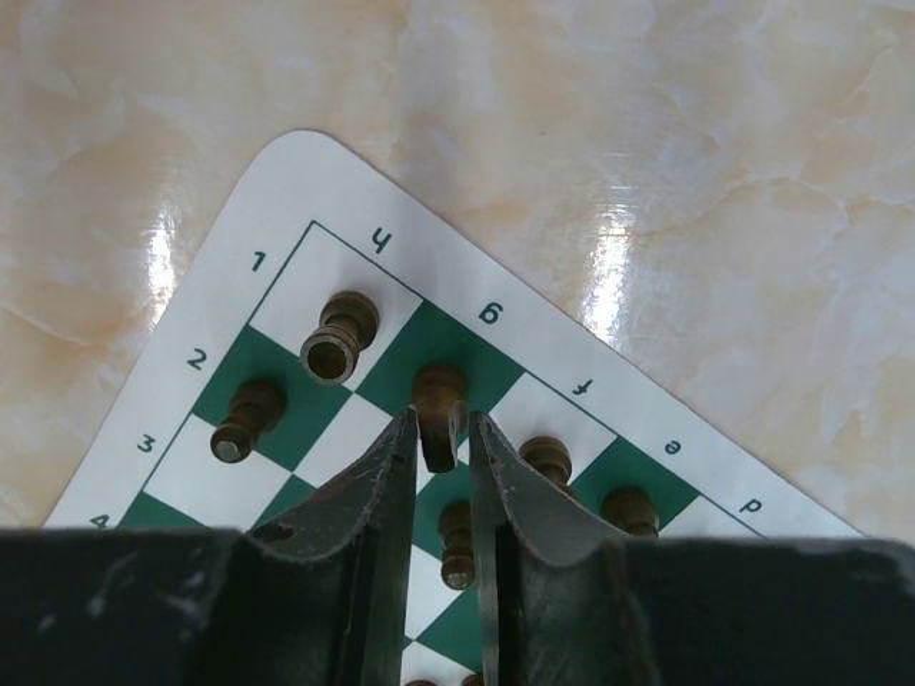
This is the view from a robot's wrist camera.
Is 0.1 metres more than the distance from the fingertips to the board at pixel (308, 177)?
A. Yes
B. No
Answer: A
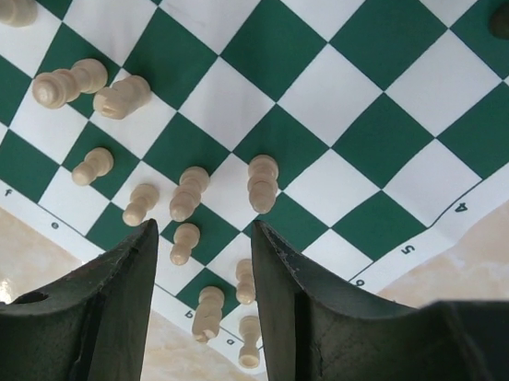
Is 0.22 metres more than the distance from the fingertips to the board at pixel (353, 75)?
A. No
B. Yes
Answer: B
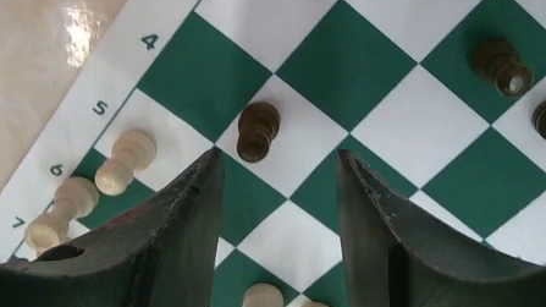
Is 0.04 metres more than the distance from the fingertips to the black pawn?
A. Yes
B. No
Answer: A
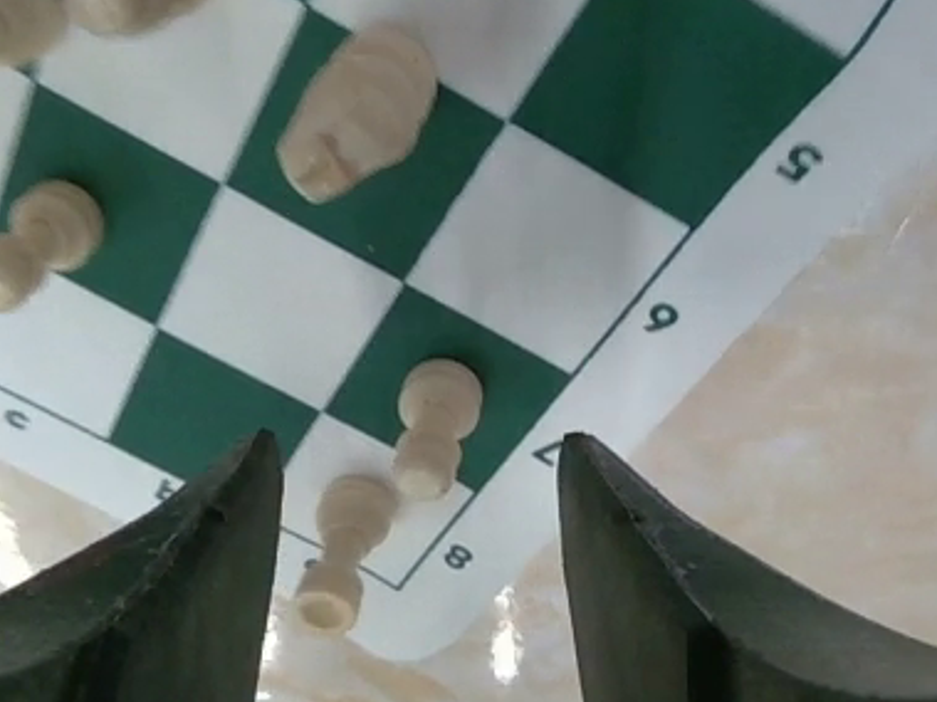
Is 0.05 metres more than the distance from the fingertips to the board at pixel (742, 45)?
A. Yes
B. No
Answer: B
